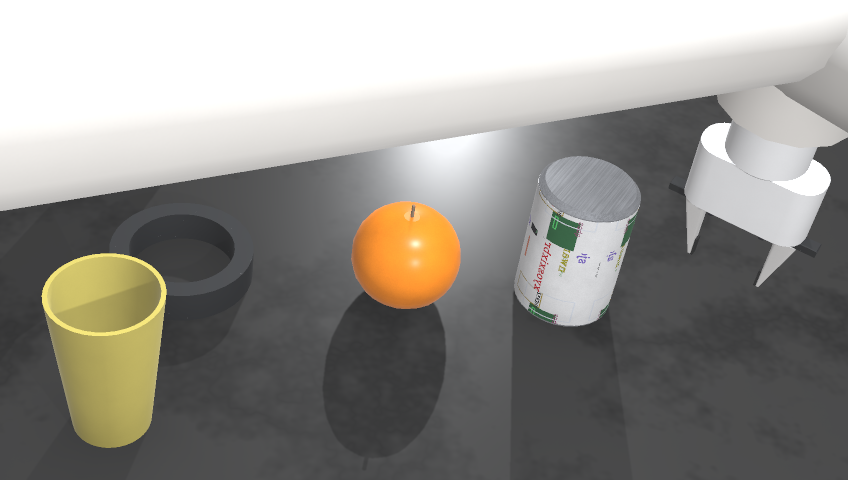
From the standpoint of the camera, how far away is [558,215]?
834 mm

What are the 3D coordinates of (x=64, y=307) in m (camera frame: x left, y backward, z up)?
(0.219, -0.729, -0.041)

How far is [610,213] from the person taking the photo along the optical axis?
2.718ft

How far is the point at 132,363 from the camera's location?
707mm

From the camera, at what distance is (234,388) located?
0.81 meters

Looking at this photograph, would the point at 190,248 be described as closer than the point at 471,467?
No

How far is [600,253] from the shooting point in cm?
84.7

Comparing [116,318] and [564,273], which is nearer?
[116,318]

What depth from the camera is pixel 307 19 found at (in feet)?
1.12

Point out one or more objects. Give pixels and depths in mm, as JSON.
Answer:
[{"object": "can", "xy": [576, 240], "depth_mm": 839}]

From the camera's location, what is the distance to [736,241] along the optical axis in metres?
1.00

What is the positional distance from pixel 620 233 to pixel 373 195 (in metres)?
0.23

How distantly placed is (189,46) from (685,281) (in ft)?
2.30

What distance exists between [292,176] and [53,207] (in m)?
0.19

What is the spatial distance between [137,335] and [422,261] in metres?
0.23

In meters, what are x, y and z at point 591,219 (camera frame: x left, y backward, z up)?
(-0.116, -0.826, 0.014)

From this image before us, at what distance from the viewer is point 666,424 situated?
2.736ft

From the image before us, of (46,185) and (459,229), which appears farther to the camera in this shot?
(459,229)
